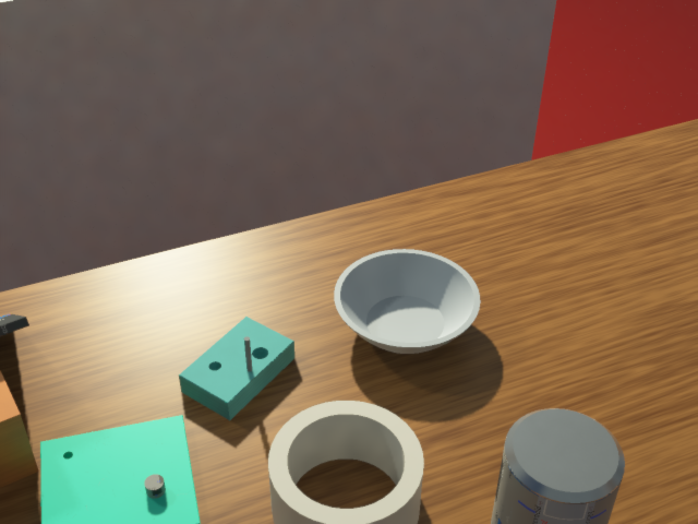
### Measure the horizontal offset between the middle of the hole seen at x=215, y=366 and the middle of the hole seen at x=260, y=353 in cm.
about 4 cm

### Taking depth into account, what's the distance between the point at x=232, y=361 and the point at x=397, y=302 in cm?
about 15 cm

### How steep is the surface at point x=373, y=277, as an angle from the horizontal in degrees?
about 52 degrees

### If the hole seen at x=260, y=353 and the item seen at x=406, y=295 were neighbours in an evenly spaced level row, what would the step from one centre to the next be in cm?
about 13 cm

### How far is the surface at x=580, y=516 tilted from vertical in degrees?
about 0 degrees

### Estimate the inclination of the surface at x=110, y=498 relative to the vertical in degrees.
about 90 degrees

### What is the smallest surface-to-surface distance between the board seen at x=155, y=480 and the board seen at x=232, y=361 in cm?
about 2 cm

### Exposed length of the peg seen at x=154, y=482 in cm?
about 1 cm

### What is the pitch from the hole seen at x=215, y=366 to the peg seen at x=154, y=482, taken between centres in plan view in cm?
about 11 cm

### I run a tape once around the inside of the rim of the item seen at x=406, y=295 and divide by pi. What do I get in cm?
about 11 cm

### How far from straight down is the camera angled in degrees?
about 50 degrees

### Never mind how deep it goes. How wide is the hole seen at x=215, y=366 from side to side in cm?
about 1 cm

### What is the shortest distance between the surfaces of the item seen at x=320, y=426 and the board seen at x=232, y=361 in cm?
about 6 cm

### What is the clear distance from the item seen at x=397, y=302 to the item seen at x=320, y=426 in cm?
about 7 cm

